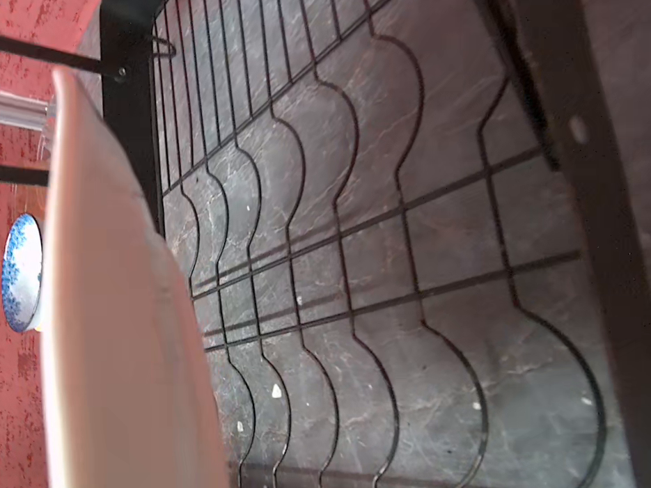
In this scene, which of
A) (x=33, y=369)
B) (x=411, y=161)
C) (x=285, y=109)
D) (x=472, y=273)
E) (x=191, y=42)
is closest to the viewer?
(x=472, y=273)

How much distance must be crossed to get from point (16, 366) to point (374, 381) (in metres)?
0.644

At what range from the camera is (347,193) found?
271mm

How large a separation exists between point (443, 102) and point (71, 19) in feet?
1.998

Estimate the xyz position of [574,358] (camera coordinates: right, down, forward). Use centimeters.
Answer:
(8.5, 4.1, 20.0)

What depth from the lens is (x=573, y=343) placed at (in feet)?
0.657

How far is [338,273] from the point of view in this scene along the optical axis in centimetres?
27.2

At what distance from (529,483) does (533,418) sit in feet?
0.079

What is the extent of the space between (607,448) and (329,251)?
0.466 feet

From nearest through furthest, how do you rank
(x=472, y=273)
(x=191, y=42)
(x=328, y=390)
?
(x=472, y=273), (x=328, y=390), (x=191, y=42)

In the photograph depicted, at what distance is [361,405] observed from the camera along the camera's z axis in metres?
0.255

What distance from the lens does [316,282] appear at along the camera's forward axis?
0.281 m

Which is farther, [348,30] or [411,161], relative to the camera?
[348,30]

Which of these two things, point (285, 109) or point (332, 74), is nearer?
point (332, 74)

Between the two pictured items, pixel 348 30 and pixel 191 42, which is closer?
pixel 348 30

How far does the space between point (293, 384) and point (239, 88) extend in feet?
0.640

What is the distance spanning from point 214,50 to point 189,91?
1.61 inches

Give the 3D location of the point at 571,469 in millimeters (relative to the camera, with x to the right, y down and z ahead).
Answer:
(85, 78, 196)

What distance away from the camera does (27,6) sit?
58.1 cm

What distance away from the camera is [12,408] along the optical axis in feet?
2.010

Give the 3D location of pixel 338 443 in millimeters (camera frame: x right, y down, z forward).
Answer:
(6, 103, 264)

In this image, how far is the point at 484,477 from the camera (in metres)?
0.215

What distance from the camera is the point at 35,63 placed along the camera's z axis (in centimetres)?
67.6
